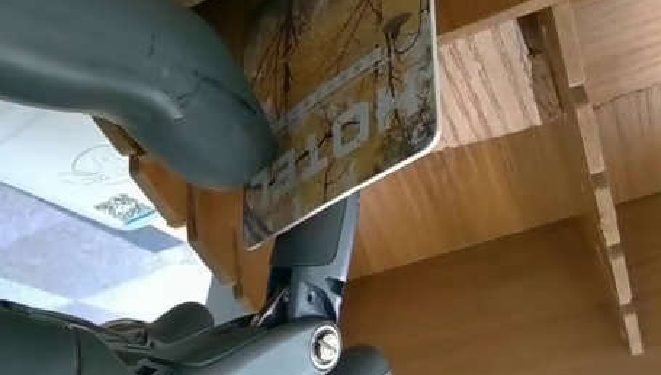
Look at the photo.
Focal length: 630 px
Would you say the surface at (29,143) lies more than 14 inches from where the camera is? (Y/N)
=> N
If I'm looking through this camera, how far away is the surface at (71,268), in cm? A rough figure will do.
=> 208 centimeters
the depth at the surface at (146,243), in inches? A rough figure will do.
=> 79 inches
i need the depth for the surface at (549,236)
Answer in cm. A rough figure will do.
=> 25 centimeters
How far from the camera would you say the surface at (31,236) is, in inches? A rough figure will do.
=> 73 inches
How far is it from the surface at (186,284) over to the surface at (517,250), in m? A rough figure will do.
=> 2.20 meters
